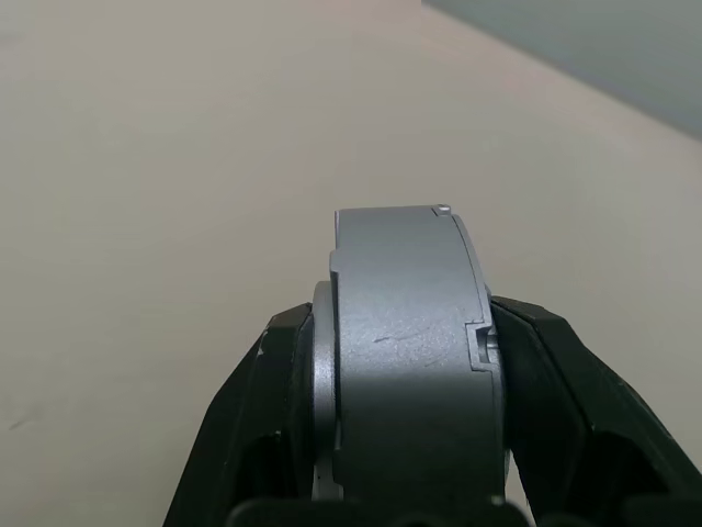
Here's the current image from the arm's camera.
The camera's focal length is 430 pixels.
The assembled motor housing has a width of 3.3 centimetres.
